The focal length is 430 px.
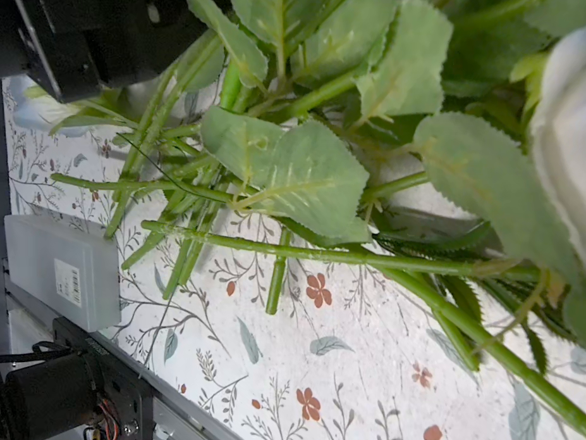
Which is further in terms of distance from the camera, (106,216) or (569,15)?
(106,216)

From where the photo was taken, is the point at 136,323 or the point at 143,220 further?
the point at 136,323

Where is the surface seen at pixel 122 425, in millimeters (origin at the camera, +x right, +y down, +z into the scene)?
(-143, 169, 403)

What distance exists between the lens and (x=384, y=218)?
19.1 cm

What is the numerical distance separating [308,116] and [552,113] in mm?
101

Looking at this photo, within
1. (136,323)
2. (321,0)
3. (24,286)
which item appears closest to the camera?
(321,0)

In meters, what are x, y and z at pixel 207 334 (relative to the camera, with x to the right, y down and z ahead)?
(-0.056, 0.075, 0.312)

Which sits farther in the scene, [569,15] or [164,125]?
[164,125]

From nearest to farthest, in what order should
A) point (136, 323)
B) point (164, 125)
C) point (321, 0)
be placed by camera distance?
point (321, 0)
point (164, 125)
point (136, 323)

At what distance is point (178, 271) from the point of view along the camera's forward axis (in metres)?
0.33

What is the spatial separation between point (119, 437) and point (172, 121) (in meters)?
0.27

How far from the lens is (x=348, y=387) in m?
0.22

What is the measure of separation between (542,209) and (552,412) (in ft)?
0.30

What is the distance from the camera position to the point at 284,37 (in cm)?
14.7

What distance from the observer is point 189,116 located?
30.3cm

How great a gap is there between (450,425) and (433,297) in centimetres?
6.0

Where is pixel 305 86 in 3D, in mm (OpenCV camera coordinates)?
(6, -47, 166)

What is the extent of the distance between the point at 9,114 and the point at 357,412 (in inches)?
21.48

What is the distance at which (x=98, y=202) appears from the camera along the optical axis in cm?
42.3

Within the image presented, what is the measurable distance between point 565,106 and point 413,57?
3.9 centimetres

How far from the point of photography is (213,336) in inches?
12.02

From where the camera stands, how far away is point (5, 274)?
0.68m

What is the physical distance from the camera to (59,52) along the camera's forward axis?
0.15 m
